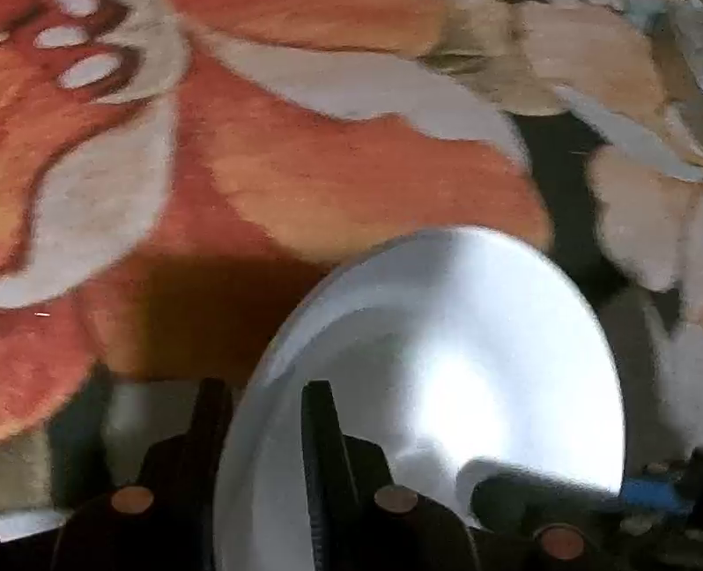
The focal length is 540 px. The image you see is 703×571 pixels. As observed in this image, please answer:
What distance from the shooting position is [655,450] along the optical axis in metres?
0.25

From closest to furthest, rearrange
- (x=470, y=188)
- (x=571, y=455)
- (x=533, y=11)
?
(x=571, y=455) < (x=470, y=188) < (x=533, y=11)

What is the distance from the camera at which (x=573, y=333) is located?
13.6 cm

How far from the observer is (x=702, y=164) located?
0.33m

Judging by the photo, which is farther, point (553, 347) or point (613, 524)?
point (553, 347)

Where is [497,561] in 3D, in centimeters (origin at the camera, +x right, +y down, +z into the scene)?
(2.3, 4.1, 7.3)

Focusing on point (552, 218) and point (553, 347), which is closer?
point (553, 347)

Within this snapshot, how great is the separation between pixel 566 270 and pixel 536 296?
121 mm

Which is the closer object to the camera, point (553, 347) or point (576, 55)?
point (553, 347)

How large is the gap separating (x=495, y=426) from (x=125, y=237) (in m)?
0.13

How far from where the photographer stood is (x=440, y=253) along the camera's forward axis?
133mm

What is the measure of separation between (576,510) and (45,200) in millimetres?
183

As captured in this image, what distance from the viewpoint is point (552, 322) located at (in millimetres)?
136

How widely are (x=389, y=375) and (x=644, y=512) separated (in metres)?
0.08

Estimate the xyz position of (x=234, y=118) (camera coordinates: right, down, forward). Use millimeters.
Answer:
(-42, -62, 192)

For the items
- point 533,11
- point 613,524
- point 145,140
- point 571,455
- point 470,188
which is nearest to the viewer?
point 613,524

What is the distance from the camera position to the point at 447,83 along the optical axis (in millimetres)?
240

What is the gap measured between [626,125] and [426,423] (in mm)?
248

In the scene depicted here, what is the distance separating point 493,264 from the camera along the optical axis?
0.435 ft

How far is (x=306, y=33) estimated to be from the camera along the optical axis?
0.702ft

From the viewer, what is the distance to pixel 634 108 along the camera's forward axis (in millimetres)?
306

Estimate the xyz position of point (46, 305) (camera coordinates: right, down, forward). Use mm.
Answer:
(-95, 7, 151)

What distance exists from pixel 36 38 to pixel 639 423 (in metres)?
0.32
